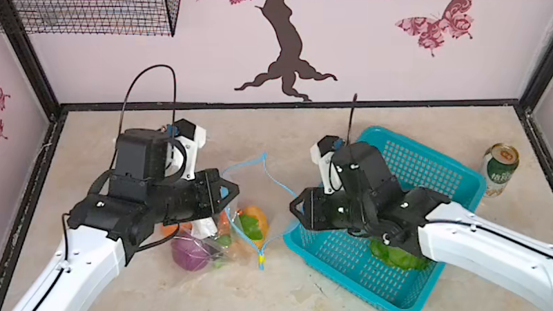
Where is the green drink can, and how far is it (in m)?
(500, 162), 0.985 m
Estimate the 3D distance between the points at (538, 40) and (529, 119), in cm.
20.6
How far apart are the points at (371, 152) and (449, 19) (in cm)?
60.6
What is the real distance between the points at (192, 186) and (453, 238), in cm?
35.0
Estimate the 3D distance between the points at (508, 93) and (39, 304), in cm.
117.6
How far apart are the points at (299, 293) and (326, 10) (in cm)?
59.5
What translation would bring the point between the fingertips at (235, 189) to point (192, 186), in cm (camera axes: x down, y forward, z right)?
-1.1, -9.7, -5.4
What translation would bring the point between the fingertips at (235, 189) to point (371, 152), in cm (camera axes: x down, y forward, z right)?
-5.9, -14.0, 19.0
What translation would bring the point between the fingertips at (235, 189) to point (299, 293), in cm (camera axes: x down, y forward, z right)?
20.3, 12.7, 11.0
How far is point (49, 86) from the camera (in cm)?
120.4
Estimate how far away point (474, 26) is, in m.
1.126
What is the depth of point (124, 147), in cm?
61.1
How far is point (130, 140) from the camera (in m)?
0.610
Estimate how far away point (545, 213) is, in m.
1.043
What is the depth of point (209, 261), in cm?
94.4
